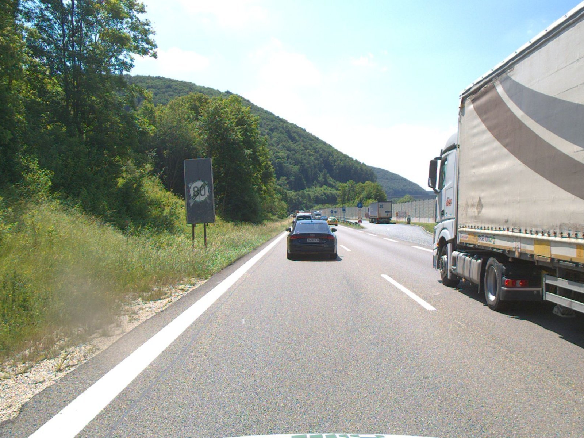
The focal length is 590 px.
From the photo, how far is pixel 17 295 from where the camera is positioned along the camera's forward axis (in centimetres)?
1019

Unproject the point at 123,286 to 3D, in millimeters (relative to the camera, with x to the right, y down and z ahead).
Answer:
(-3755, 1435, 13294)

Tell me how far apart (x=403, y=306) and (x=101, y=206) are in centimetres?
1586

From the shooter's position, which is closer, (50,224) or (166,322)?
(166,322)

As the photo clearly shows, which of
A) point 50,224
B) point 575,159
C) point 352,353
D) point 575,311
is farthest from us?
point 50,224

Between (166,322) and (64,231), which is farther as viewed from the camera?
(64,231)

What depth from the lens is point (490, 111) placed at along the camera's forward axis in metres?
10.4

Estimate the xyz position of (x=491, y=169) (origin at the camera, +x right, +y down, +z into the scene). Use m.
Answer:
(3.54, -0.84, 10.38)

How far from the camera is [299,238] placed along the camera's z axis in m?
21.0

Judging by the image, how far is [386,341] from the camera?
733 centimetres

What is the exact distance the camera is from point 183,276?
595 inches

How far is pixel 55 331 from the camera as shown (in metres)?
8.23

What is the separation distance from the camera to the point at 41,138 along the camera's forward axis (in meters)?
23.5

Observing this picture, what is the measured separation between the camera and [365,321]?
8.77 metres

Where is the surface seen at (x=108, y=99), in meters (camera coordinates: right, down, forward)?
(-9.22, -5.71, 29.79)

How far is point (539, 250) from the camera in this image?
8364 mm

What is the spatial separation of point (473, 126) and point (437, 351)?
5.94 metres

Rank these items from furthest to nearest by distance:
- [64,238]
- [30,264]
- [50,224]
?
[50,224]
[64,238]
[30,264]

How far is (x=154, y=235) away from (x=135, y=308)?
1680cm

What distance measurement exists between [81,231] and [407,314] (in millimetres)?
11061

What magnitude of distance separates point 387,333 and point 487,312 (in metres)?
2.68

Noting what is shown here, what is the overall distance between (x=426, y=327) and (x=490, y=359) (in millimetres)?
1877

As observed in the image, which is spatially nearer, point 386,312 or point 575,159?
point 575,159
